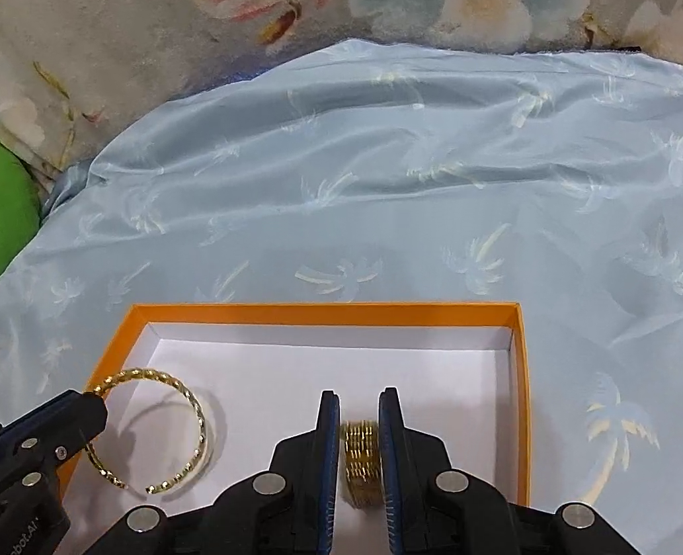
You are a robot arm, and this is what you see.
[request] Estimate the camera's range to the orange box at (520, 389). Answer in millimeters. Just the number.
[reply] 134
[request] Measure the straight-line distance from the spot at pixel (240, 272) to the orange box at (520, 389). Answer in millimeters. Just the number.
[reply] 191
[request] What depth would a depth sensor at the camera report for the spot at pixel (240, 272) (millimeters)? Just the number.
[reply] 266
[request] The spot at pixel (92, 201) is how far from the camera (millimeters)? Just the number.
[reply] 383
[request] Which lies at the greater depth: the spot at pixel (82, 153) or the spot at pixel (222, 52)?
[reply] spot at pixel (82, 153)
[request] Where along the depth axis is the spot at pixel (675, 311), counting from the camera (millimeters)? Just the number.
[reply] 151
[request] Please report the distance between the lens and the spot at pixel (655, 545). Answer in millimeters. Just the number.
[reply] 91
